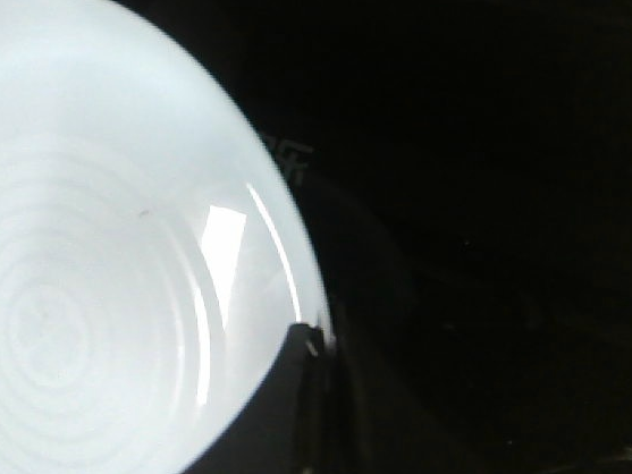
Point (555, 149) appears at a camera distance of 17.9 cm.
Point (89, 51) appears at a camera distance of 13.2 cm.
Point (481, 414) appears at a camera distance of 17.6 cm.
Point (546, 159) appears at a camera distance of 17.9 cm.
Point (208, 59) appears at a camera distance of 21.8 cm.
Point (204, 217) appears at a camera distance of 13.4 cm.
